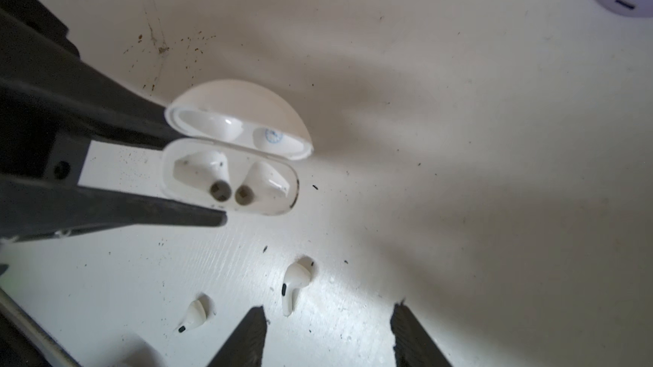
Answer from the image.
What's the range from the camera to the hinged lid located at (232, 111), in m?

Close to 0.079 metres.

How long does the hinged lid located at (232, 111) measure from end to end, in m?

I'd say 0.041 metres.

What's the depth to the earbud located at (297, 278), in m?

The depth is 0.157 metres.

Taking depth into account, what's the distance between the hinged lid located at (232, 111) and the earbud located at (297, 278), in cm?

Close to 11.1 centimetres.

